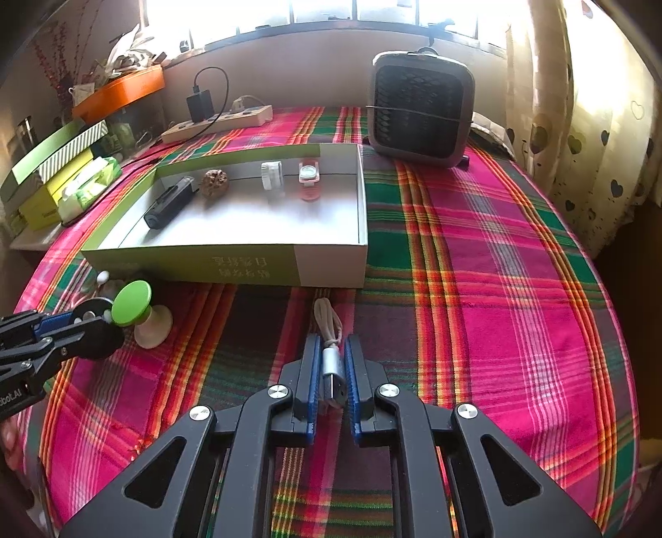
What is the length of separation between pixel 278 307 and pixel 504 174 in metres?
0.336

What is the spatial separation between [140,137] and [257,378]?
27.37 inches

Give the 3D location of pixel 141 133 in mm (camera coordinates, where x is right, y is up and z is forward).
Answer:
(-488, 375, 445)

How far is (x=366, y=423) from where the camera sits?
2.72 inches

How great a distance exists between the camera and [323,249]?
0.129 meters

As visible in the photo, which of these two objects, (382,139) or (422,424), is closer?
(422,424)

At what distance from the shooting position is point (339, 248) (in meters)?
0.128

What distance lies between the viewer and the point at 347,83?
44.3 centimetres

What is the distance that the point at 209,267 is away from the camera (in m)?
0.146

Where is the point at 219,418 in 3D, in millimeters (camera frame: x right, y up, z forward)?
(-36, -46, 68)

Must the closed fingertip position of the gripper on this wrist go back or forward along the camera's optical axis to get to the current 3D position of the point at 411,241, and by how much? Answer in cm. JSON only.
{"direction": "forward", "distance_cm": 5.1}

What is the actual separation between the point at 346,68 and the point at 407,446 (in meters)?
0.621

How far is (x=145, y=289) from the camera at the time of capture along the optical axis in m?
0.125

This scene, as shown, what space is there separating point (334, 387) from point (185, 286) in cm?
12.8

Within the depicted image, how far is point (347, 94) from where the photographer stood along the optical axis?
0.462m

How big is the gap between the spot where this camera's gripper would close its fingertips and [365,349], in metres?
0.018

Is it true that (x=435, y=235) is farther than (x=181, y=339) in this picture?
Yes

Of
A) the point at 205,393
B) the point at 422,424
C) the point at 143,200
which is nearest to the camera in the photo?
the point at 422,424

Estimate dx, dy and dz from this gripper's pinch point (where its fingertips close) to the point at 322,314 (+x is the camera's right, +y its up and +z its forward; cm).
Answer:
(-0.5, 1.6, 0.9)

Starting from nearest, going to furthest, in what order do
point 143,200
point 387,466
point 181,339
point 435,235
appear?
point 387,466
point 181,339
point 435,235
point 143,200

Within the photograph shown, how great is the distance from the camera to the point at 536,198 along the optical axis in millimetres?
232

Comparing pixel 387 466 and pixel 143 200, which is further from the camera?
pixel 143 200

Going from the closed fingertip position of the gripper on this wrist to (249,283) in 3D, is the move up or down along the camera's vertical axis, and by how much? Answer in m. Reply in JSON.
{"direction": "up", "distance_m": 0.033}

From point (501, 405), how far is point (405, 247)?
0.124 m

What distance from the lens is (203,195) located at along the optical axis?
219mm

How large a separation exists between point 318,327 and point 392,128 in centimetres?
22.9

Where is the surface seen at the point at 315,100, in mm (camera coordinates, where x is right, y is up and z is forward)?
(-30, 405, 481)
